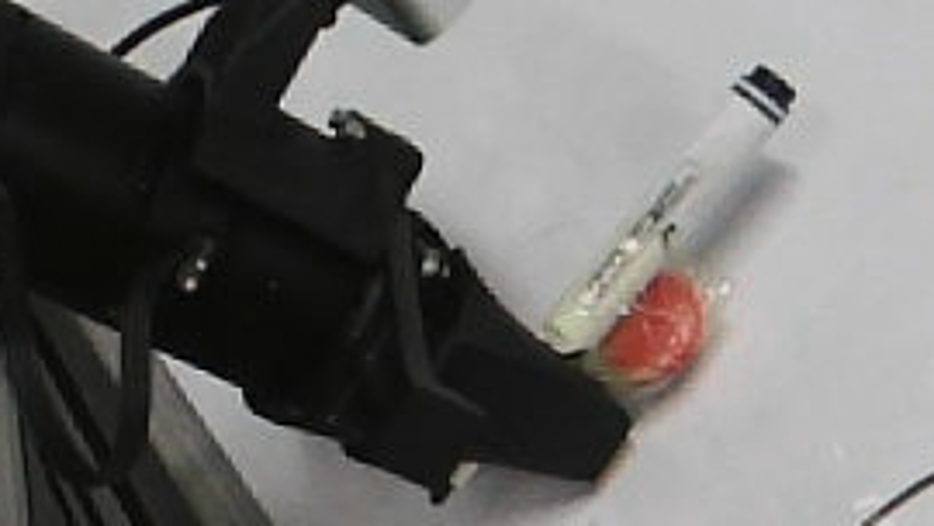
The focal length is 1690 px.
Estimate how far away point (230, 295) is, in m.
0.37
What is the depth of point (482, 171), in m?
0.52
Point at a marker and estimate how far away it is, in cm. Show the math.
Location: (686, 205)
Edge pixels: (565, 353), (784, 81)
Apparent size = √((784 - 565)² + (353 - 81)²) = 349 px
Real size ≈ 8.9 cm
Depth = focal length · real size / apparent size = 1690 · 8.9 / 349 = 43.1 cm
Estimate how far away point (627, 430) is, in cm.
43.9
